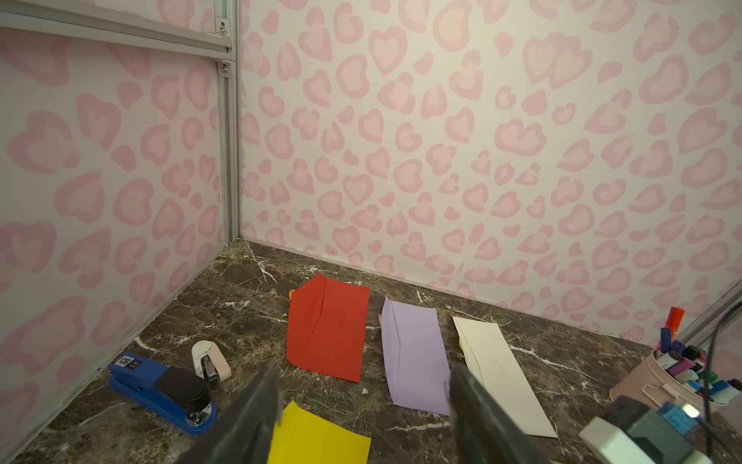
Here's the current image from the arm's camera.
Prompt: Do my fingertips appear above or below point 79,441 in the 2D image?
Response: In the 2D image, the fingertips are above point 79,441.

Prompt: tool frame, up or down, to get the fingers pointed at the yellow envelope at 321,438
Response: It's down in the gripper's frame.

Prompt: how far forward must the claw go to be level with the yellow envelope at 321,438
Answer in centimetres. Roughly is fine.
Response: I'd say 13 centimetres.

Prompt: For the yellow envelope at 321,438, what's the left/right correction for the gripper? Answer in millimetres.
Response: Roughly 55 millimetres to the left.

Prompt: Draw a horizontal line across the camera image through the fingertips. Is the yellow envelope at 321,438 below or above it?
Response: The yellow envelope at 321,438 appears below the fingertips in the camera image.

